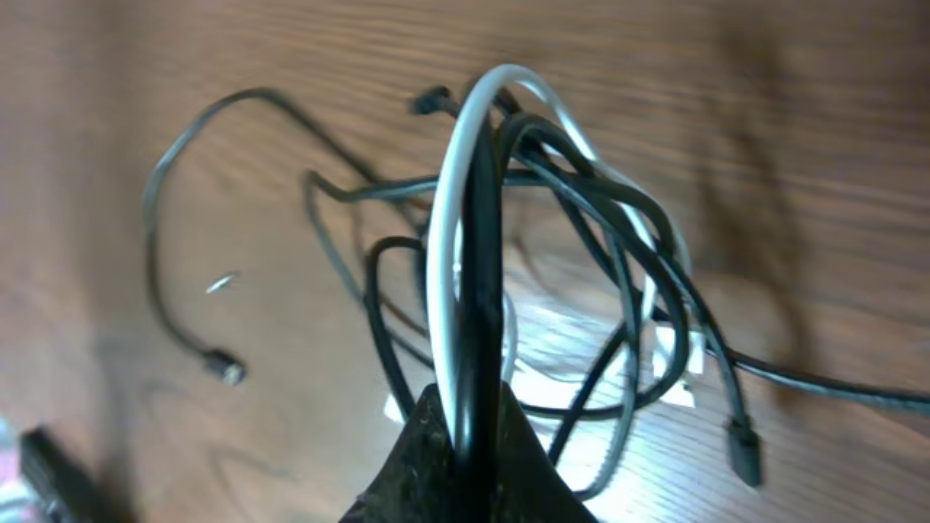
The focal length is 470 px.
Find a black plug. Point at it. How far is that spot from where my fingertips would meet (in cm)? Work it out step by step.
Where the fingertips would meet: pixel (459, 432), depth ≈ 9.5 cm
Black plug: pixel (744, 438), depth ≈ 18.1 cm
Forward = object depth - fingertip depth = 18.1 - 9.5 = 8.6 cm
Right of the fingertips ≈ 11.0 cm
Down from the fingertips ≈ 3.4 cm
Total distance = √(forward² + right² + down²) = √(8.6² + 11.0² + 3.4²) = 14.4 cm
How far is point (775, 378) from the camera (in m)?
0.174
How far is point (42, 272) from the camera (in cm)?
53.2
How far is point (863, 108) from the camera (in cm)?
15.5
